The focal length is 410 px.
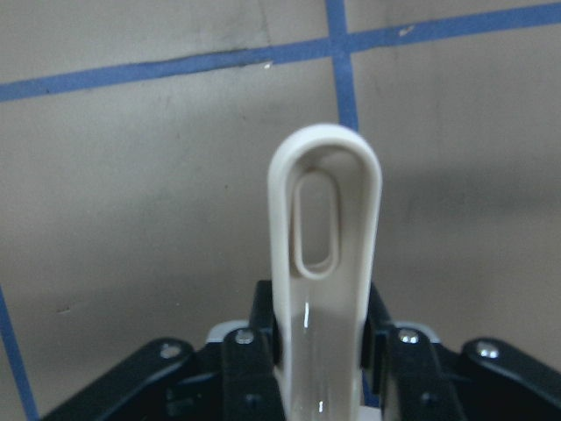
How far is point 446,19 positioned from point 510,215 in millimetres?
112

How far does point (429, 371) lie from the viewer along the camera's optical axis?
3.56 inches

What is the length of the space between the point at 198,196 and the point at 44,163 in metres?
0.095

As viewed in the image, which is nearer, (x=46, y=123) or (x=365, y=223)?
(x=365, y=223)

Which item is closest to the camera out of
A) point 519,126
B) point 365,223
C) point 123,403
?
point 123,403

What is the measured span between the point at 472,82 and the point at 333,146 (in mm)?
137

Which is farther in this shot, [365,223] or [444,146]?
[444,146]

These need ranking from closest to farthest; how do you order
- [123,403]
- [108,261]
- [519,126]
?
[123,403]
[519,126]
[108,261]

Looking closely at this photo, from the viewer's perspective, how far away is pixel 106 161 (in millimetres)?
239

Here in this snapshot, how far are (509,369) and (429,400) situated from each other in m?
0.029

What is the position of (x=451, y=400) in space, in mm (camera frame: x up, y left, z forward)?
(-38, -33, 81)

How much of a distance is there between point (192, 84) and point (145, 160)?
0.169 feet

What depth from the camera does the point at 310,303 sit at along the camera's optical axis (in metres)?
0.151

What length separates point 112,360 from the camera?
0.259 metres

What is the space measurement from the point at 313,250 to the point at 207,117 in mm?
97

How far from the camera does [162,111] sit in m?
0.232

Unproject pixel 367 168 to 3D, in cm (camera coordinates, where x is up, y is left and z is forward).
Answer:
(1.3, -2.7, 13.0)

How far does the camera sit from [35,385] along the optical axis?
0.266m

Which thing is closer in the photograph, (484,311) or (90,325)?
(484,311)

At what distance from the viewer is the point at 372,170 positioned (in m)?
0.130

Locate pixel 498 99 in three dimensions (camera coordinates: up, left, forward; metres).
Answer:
(0.059, -0.115, 0.217)

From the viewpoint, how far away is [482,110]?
219 mm

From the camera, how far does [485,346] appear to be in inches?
4.09
